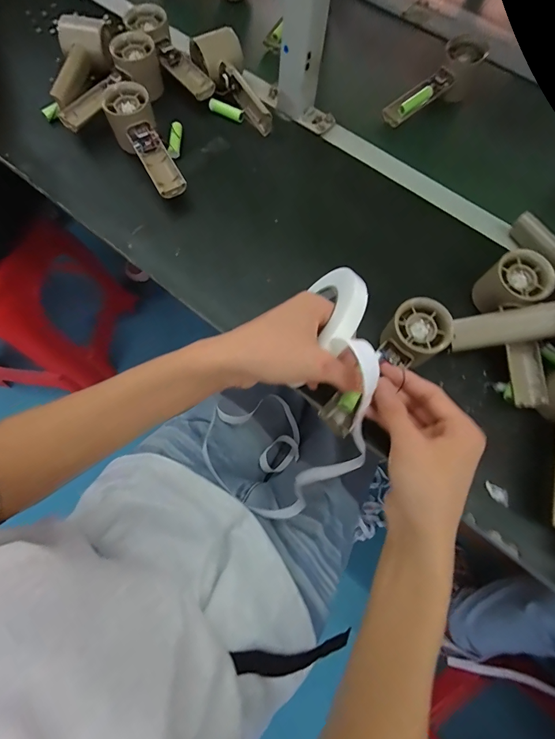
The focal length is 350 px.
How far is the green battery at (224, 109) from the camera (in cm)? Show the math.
Edge pixels: (208, 103), (244, 118)
True span ≈ 5.3 cm
Apparent span = √((244 - 208)² + (118 - 103)²) = 39 px
Depth = focal length × true span / apparent span = 350 × 5.3 / 39 = 47.6 cm
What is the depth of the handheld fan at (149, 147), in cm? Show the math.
Edge pixels: (117, 82), (167, 199)
True span ≈ 15.7 cm
Apparent span = √((167 - 117)² + (199 - 82)²) = 127 px
Depth = focal length × true span / apparent span = 350 × 15.7 / 127 = 43.3 cm
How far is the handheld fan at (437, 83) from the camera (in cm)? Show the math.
Edge pixels: (477, 40), (392, 127)
True span ≈ 17.5 cm
Apparent span = √((477 - 392)² + (127 - 40)²) = 122 px
Depth = focal length × true span / apparent span = 350 × 17.5 / 122 = 50.2 cm
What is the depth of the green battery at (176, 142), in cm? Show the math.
Edge pixels: (177, 121), (173, 159)
True span ≈ 5.1 cm
Apparent span = √((177 - 173)² + (159 - 121)²) = 38 px
Depth = focal length × true span / apparent span = 350 × 5.1 / 38 = 47.0 cm
